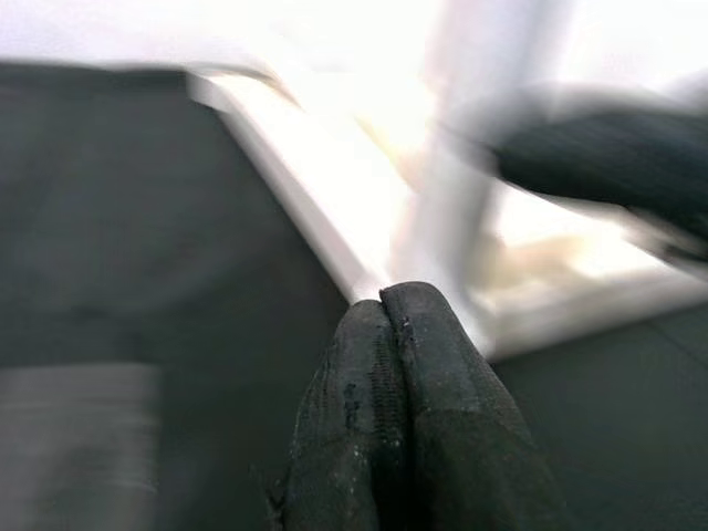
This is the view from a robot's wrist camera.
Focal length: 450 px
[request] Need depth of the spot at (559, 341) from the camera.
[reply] 25.5 centimetres.
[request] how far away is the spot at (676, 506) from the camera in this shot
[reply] 18.9 centimetres.
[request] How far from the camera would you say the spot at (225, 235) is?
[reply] 30.5 centimetres.
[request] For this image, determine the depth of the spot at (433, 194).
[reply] 17.5 centimetres.
